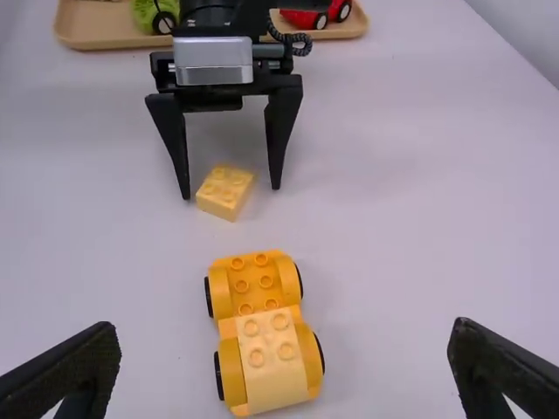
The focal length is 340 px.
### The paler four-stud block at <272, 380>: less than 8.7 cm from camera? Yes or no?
no

